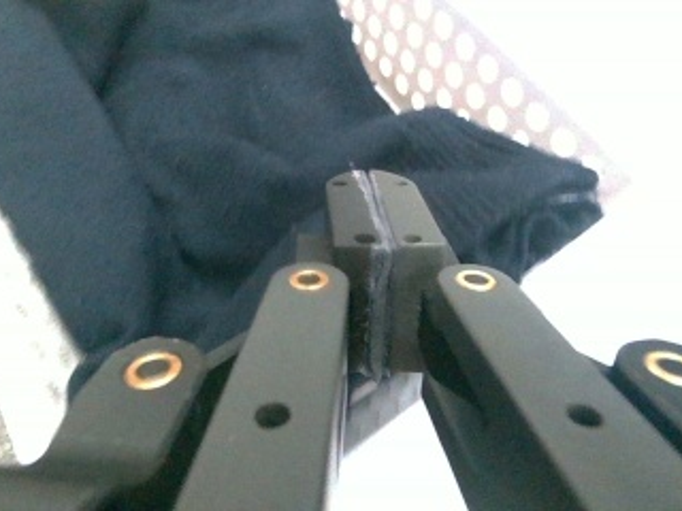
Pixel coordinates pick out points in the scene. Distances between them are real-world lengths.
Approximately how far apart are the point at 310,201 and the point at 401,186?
0.299ft

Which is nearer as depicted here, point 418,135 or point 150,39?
point 418,135

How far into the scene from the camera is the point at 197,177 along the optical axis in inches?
8.60

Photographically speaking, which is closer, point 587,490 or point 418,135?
point 587,490

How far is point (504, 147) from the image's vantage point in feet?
0.581

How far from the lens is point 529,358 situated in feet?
0.208

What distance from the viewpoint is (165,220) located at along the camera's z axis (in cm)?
21.0

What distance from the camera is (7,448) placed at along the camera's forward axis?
78.8cm

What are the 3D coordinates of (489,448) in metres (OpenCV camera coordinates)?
(0.021, 0.027, 0.065)

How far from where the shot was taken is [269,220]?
0.684 feet

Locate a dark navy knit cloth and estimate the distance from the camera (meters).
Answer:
(205, 139), 0.228 meters

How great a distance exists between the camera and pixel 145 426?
0.177 ft

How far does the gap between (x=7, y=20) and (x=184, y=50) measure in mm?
80

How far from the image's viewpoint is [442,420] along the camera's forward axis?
0.270 feet

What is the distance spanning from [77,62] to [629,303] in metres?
0.299

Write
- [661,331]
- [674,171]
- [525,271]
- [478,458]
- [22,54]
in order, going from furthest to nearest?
[674,171], [661,331], [22,54], [525,271], [478,458]

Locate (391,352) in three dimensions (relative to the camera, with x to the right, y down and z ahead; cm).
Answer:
(1.0, 2.0, 9.5)

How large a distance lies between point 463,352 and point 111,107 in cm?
23.7
